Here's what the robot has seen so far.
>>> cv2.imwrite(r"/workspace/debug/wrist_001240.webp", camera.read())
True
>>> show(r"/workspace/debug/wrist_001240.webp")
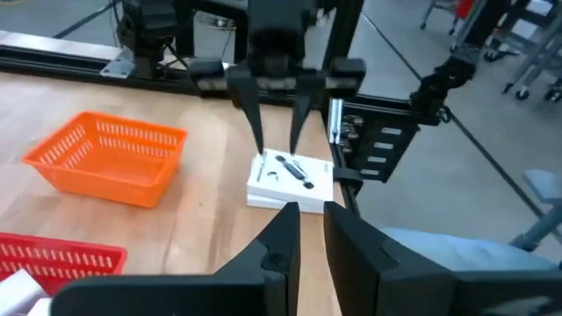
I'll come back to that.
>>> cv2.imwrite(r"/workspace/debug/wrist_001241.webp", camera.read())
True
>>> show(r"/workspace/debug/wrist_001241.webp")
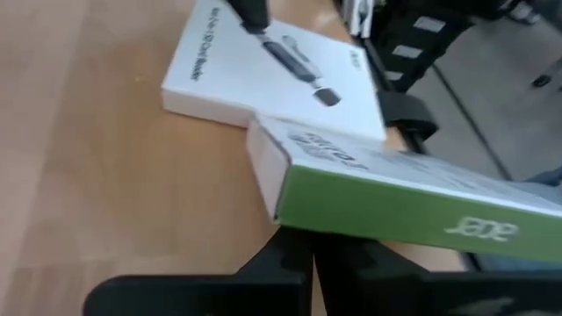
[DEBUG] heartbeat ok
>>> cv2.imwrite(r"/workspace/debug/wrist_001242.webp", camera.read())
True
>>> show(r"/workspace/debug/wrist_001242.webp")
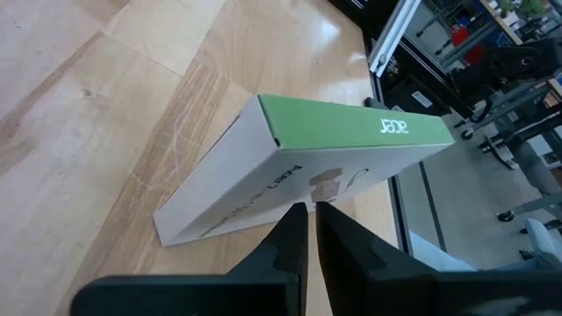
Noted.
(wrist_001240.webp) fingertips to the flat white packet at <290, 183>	28 centimeters
